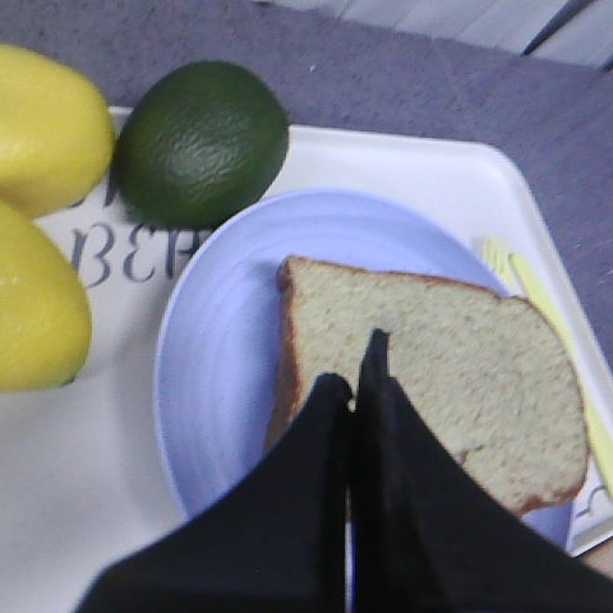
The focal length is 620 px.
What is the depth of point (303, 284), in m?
0.267
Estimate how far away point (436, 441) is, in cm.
9.5
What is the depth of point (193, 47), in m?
0.350
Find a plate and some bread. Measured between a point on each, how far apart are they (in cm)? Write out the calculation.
Plate: pixel (219, 335), depth ≈ 28.8 cm
Bread: pixel (483, 367), depth ≈ 28.1 cm
Gap in the image plane ≈ 12.1 cm
Depth gap = 28.8 − 28.1 = 0.7 cm
Distance = √(gap in the image plane² + depth gap²) = √(12.1² + 0.7²) = 12.1 cm
